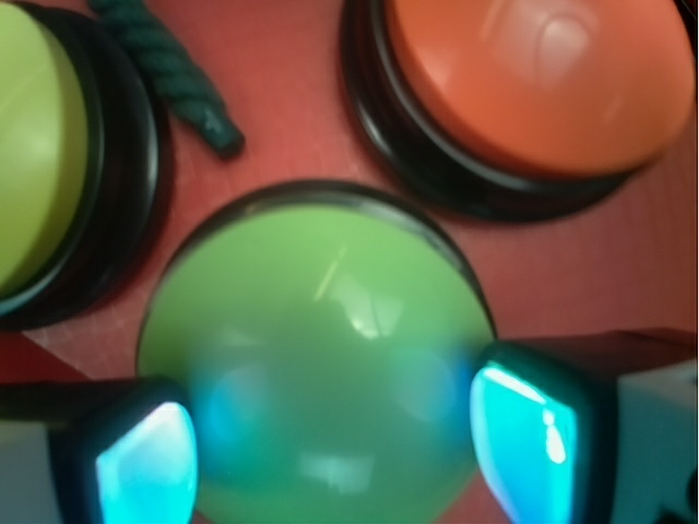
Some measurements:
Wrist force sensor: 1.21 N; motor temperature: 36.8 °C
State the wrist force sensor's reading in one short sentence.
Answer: The wrist force sensor reads 1.21 N.
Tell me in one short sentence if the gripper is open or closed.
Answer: The gripper is open.
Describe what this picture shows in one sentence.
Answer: A gripper with two blue-glowing fingertips is positioned over a green domed button on a reddish surface, with an orange button, a yellow-green button and a dark green twisted object nearby.
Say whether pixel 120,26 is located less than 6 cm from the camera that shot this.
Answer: no
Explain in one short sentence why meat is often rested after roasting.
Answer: Resting lets the meat hold on to more of its juices when it is cut.
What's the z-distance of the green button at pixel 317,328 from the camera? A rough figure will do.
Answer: around 6 cm
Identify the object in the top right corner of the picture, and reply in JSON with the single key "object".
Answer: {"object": "orange domed button with a black base"}
